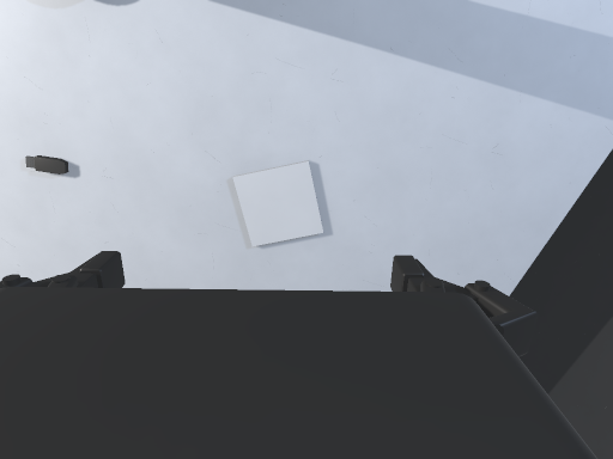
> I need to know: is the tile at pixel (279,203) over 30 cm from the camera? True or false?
true
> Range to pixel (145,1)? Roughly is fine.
36 cm
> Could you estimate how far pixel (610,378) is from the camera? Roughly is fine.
55 cm
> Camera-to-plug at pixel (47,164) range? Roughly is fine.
40 cm
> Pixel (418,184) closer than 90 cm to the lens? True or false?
true
